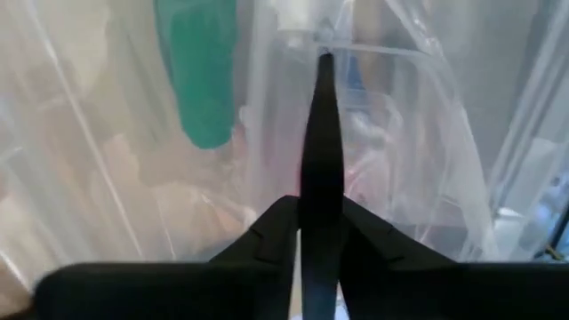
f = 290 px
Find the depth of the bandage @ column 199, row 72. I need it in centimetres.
Approximately 21.2cm.

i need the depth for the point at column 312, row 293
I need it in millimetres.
It's about 83mm away.

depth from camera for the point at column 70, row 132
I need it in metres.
The point at column 70, row 132 sits about 0.217m away.

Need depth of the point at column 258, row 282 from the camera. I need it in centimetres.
About 3.4cm.

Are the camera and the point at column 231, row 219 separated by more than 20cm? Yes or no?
yes

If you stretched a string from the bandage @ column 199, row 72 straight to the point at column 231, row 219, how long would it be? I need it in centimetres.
Somewhere around 15.0cm.

